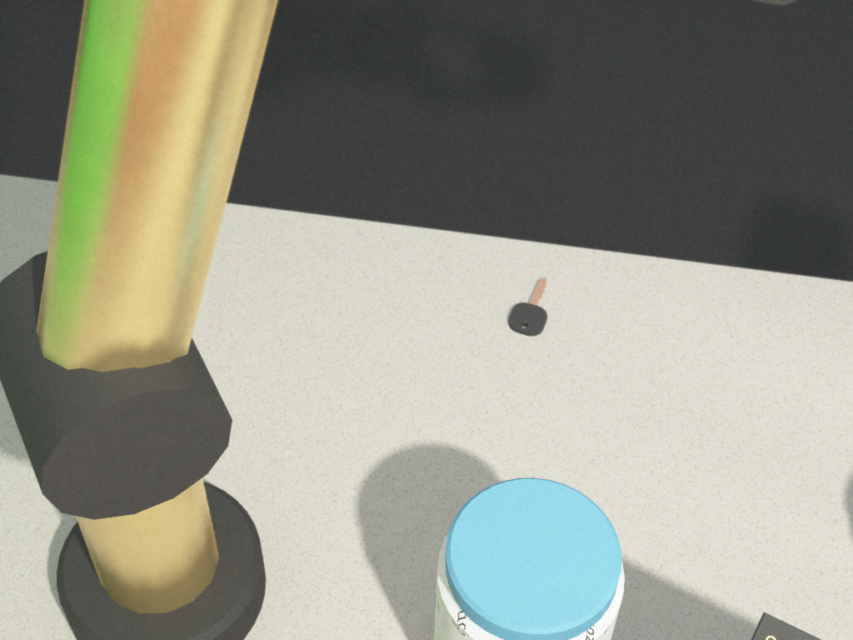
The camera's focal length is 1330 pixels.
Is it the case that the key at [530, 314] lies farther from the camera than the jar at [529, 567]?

yes

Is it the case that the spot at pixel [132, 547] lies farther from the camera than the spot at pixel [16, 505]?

no

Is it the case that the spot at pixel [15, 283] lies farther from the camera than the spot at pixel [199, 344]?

no

